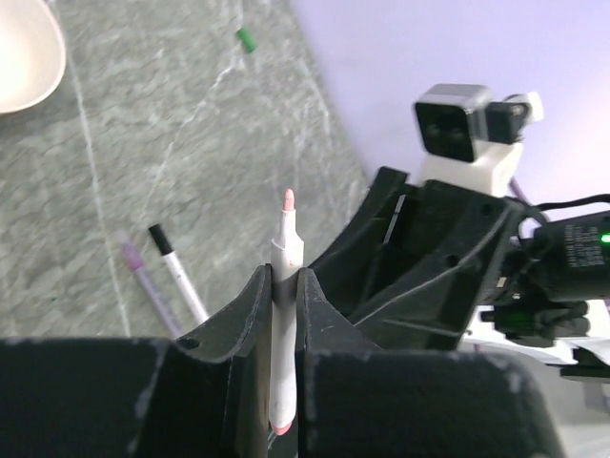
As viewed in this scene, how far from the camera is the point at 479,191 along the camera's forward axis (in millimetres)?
223

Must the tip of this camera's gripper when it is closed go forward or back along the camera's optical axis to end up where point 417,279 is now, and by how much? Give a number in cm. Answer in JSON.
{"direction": "forward", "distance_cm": 4.1}

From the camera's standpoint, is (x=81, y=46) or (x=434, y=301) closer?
(x=434, y=301)

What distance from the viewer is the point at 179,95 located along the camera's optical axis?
1.351ft

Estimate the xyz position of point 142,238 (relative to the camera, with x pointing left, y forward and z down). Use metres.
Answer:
(0.153, 0.353, 0.006)

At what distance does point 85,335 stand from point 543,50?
0.652m

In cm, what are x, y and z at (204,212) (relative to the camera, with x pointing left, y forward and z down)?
(11.0, 41.2, -2.1)

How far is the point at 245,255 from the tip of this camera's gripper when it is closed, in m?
0.304

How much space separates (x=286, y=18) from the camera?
0.589 meters

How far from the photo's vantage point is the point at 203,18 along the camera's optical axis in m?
0.456

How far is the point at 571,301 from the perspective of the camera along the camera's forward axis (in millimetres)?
244

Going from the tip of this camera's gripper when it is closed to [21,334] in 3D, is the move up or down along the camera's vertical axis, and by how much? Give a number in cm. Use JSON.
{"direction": "down", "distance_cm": 5.8}

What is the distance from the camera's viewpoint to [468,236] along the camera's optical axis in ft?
0.641

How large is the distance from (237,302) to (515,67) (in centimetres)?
60.6

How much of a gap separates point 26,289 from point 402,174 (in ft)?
0.944

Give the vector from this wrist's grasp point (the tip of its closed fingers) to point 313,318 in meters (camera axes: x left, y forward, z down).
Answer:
(-0.008, -0.058, 0.004)

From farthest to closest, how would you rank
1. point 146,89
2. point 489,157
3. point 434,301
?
point 146,89 > point 489,157 > point 434,301

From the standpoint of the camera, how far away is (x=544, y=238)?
244 millimetres

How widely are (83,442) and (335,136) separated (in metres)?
0.642

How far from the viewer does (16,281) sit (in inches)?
10.82

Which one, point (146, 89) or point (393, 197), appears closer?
point (393, 197)

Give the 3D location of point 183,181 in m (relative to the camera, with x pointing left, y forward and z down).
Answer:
(0.128, 0.398, -0.053)

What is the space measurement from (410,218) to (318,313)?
0.528ft

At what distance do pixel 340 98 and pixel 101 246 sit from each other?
515 millimetres

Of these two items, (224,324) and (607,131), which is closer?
(224,324)

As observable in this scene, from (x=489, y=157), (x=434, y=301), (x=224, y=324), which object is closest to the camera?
(x=224, y=324)

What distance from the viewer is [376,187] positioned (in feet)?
0.808
